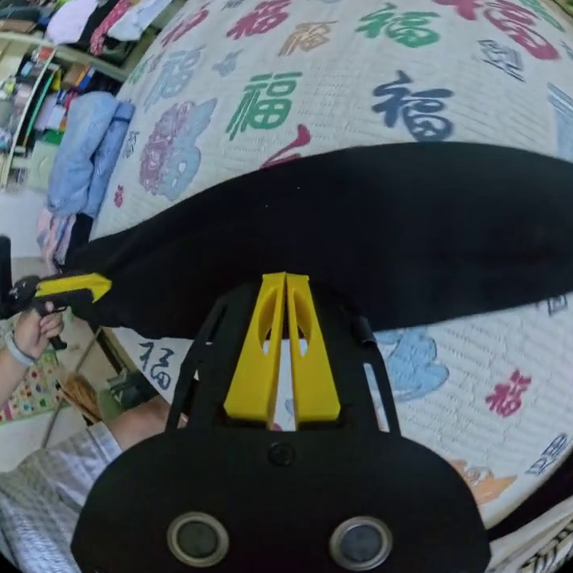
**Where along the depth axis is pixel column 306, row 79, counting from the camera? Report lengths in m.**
0.178 metres

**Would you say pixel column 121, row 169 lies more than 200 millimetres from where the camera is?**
Yes

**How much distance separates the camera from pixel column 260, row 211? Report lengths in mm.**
209 millimetres

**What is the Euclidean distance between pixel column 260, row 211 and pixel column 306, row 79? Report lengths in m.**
0.157 metres

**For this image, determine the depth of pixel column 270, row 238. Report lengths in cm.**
20.7 centimetres

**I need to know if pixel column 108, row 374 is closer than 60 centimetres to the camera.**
No

